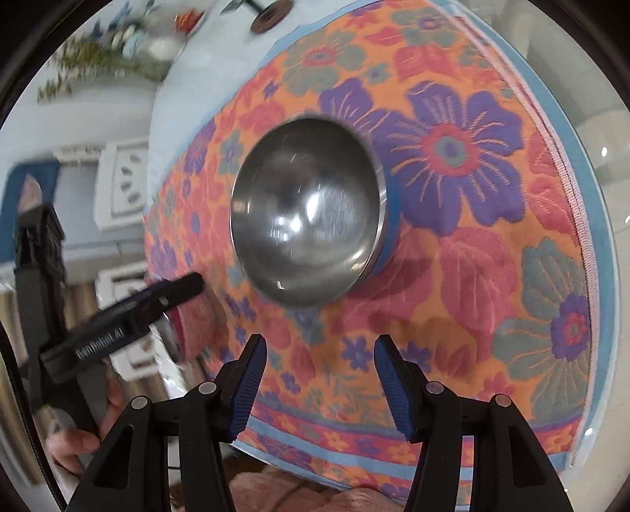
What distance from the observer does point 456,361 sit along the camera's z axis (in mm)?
145

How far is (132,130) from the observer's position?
23.67 inches

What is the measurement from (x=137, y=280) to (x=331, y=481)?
0.791 metres

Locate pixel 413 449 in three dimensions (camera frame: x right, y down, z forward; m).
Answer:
(0.089, 0.157, 0.169)

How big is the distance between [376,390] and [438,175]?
0.569ft

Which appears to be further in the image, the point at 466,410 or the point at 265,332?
the point at 265,332

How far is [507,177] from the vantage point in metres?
0.108

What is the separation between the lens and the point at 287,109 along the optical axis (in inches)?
8.05

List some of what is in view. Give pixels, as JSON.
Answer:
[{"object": "plant", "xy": [102, 59]}]

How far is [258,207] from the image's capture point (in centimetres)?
17.2

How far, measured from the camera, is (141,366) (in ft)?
1.960

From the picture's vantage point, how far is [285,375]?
250 millimetres

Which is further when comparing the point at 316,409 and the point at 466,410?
the point at 316,409

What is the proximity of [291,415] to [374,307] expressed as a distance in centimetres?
17.7

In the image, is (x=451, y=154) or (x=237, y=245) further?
(x=237, y=245)

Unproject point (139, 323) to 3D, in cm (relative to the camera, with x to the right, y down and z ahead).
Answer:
(-9.9, 2.5, 10.8)

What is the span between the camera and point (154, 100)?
0.567 m

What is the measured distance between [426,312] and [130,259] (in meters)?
1.363
